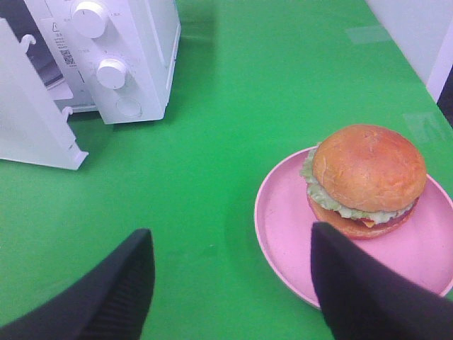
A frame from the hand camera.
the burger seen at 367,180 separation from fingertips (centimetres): 25.0
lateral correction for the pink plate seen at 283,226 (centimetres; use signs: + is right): 7.0
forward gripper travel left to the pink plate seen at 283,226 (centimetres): 24.7
